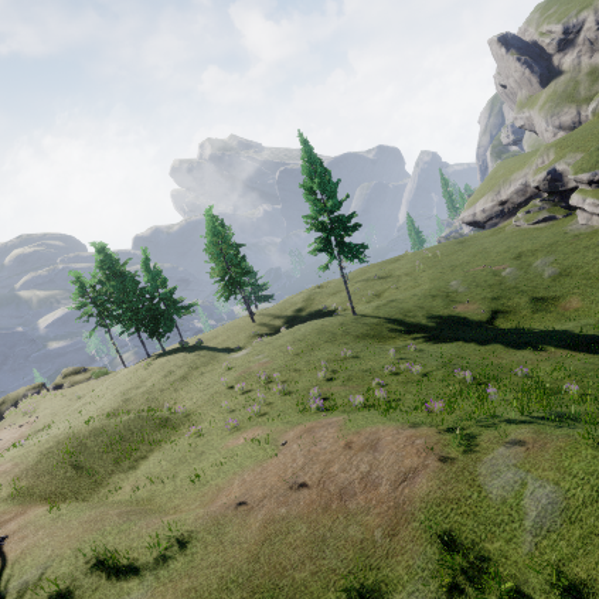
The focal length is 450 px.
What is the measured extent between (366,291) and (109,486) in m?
32.0

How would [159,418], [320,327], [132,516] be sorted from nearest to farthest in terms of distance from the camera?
[132,516] → [159,418] → [320,327]

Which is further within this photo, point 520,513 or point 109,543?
point 109,543

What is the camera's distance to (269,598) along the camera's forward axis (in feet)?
37.7

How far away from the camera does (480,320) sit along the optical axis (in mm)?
31444

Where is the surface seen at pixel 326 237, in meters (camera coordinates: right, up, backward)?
(2.25, 5.02, -35.92)

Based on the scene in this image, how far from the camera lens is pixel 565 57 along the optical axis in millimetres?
61424

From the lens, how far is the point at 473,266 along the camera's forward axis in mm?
41311

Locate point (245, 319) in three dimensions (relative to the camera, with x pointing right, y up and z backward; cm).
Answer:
(-618, -224, -5580)

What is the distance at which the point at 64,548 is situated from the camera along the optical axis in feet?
51.6

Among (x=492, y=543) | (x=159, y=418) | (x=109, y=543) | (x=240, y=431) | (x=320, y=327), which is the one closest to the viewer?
(x=492, y=543)

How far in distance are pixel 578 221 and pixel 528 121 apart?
117 feet

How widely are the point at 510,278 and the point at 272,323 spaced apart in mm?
25198

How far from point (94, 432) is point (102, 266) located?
28.6m

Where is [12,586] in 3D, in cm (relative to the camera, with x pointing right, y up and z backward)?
(-803, -810, -1461)

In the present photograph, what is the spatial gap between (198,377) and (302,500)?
21.5 m

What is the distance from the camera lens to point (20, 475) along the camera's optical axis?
905 inches

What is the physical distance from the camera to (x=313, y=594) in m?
11.2

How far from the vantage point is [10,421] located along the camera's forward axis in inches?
2039

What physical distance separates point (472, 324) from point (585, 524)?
74.1ft

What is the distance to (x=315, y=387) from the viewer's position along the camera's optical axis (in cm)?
2343

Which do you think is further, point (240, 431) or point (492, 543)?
point (240, 431)

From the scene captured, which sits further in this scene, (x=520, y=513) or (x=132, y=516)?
(x=132, y=516)
